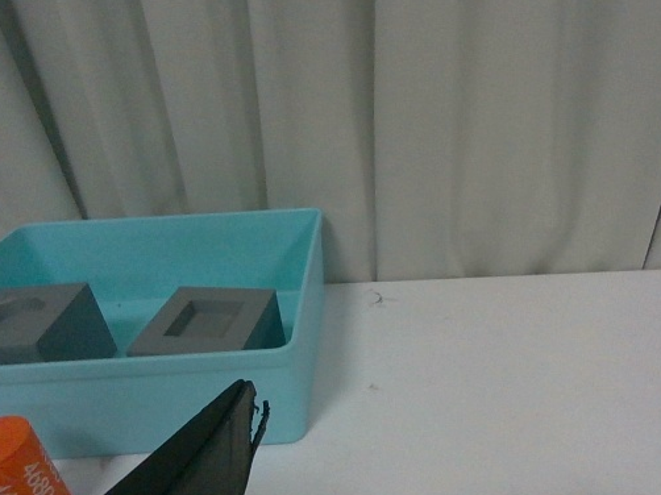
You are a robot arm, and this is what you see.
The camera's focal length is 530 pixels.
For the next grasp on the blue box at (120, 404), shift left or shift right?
Left.
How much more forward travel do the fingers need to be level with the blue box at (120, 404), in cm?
Roughly 19.9 cm.
